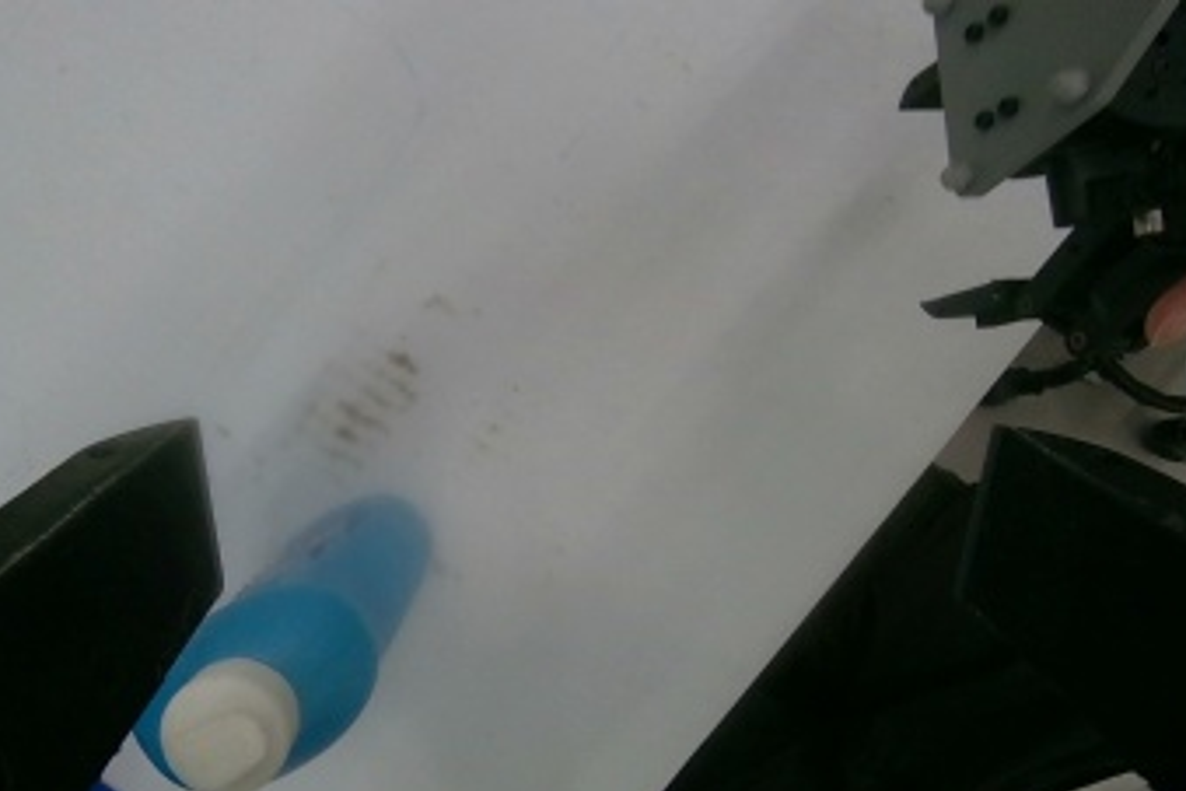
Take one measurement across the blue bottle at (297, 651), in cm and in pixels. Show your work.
Actual size ~ 4.8 cm
Edges: (244, 593), (355, 715)
Size in the image = sqrt((355 - 244)**2 + (715 - 593)**2) = 165 px
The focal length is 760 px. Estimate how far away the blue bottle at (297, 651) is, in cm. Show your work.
Depth = focal length * actual size / size in the image = 760 * 4.8 / 165 = 22.1 cm
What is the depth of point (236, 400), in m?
0.37
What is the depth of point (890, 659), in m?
0.49
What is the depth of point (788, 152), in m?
0.37
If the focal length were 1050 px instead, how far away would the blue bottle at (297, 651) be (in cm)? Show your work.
Depth = focal length * actual size / size in the image = 1050 * 4.8 / 165 = 30.5 cm
